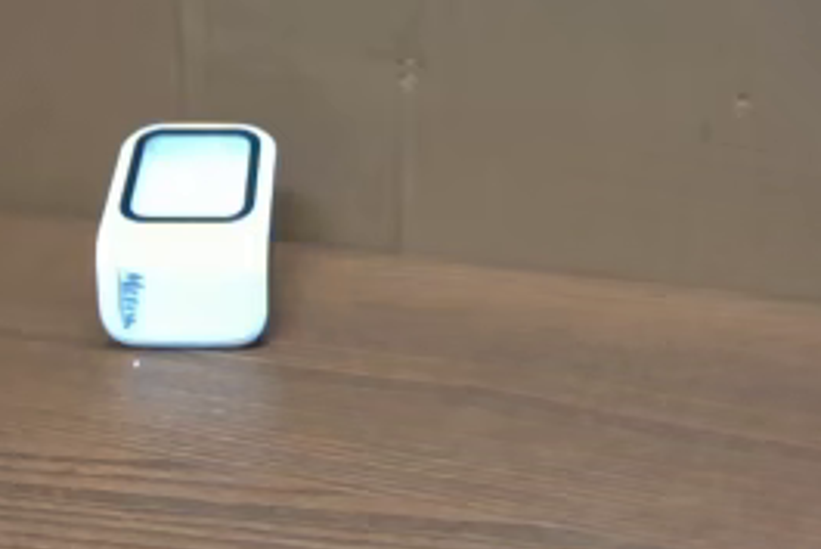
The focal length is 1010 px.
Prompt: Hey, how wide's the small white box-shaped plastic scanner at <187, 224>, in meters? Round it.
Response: The small white box-shaped plastic scanner at <187, 224> is approximately 0.09 m in width.

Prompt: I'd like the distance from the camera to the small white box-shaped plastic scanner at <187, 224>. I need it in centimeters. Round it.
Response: From the lens, the small white box-shaped plastic scanner at <187, 224> is about 52 cm away.

